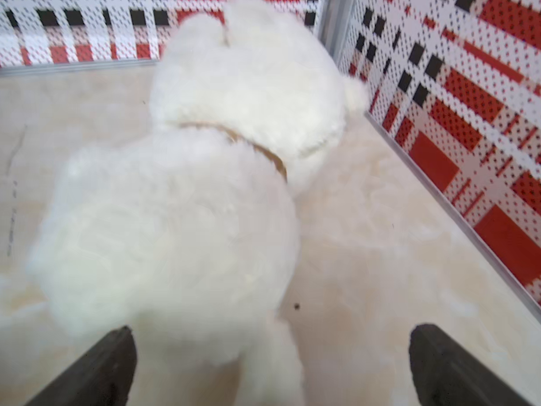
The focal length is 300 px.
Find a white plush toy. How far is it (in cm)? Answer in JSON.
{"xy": [167, 247], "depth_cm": 11.5}
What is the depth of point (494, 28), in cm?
27.6
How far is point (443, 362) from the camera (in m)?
0.079
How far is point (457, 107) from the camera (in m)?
0.326
